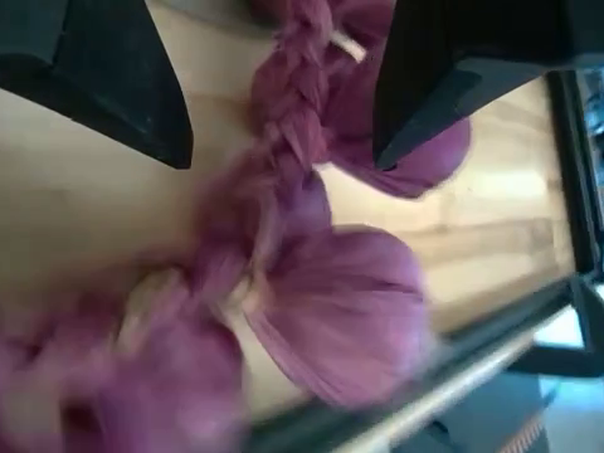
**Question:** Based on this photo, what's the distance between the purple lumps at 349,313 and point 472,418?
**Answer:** ~229.4 centimetres.

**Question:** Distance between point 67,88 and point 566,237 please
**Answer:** ~52.8 centimetres.

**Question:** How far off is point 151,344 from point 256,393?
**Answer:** ~5.9 centimetres.

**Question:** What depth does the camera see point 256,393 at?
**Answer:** ~17.0 centimetres.

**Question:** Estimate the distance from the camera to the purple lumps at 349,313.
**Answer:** ~11.2 centimetres.

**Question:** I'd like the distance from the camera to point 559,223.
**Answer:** ~45.2 centimetres.

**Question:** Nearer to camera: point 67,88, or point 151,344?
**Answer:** Point 67,88.

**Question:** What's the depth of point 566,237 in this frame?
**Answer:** ~46.3 centimetres.

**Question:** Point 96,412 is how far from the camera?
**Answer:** ~12.6 centimetres.

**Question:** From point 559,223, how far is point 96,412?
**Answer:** ~48.6 centimetres.

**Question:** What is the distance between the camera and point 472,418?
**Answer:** ~202.5 centimetres.

